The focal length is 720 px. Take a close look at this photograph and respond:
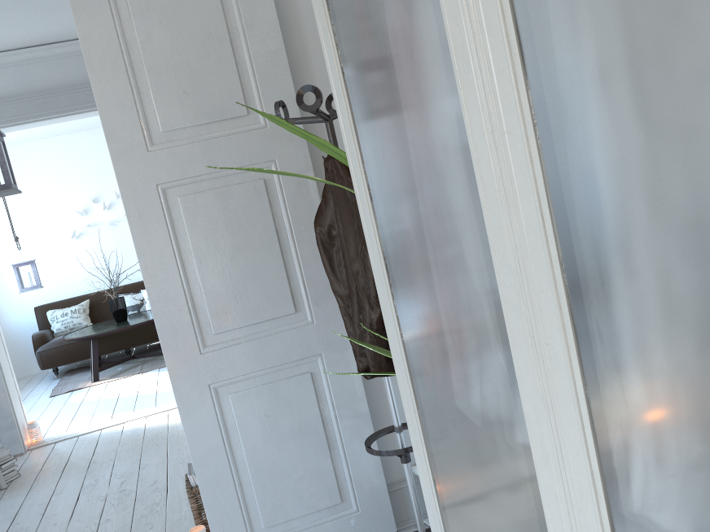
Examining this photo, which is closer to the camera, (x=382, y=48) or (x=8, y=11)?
(x=382, y=48)

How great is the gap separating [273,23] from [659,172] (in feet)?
4.88

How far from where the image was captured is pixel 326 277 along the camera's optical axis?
2.62m

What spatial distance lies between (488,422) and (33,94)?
13.2 ft

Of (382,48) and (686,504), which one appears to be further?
(382,48)

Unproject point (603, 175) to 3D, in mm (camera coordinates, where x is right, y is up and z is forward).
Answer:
(952, 347, 2774)

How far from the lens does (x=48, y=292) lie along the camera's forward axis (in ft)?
29.6

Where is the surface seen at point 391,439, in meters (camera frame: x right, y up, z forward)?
(0.14, -0.68, 2.80)

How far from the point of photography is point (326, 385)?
2644mm

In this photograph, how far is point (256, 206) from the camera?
255 cm

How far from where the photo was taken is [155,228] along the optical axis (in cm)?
247

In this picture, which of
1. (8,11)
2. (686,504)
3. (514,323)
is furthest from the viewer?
(8,11)

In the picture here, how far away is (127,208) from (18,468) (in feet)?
10.8

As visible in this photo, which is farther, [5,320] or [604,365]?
[5,320]

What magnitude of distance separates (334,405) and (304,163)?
35.0 inches

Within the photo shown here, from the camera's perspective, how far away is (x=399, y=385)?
1078 mm

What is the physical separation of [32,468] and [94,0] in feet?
11.7

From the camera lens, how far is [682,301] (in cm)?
257

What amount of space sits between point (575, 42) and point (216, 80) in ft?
4.49

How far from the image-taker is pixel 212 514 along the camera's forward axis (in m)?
2.56

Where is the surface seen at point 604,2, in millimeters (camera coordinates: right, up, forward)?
(926, 977, 2709)

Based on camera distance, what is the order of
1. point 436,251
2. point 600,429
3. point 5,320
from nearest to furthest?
point 600,429 → point 436,251 → point 5,320

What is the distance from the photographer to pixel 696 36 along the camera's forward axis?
256 cm
